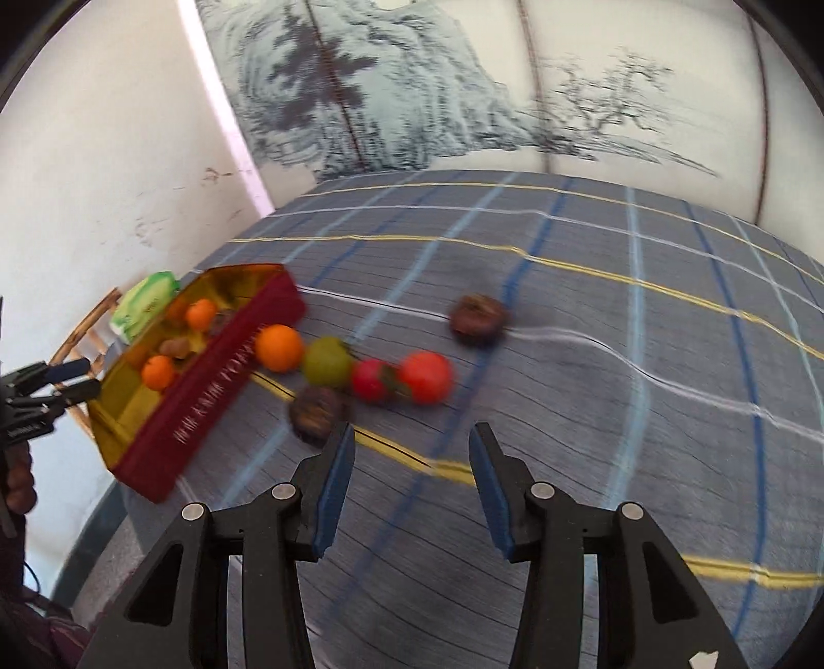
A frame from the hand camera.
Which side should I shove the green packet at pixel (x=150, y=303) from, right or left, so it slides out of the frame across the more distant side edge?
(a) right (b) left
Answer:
(b)
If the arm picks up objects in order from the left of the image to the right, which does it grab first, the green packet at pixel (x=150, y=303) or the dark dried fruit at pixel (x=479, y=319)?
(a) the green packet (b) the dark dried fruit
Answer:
(a)
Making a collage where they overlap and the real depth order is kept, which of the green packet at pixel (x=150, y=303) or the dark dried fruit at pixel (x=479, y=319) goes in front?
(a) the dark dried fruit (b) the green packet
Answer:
(a)
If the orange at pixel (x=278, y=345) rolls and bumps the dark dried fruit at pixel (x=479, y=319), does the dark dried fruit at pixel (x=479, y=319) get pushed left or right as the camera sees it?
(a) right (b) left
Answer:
(a)
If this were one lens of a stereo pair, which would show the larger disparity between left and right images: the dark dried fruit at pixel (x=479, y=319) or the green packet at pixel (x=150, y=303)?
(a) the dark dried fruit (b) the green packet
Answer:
(a)
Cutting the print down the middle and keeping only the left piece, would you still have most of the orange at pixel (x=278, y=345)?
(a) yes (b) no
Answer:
(a)
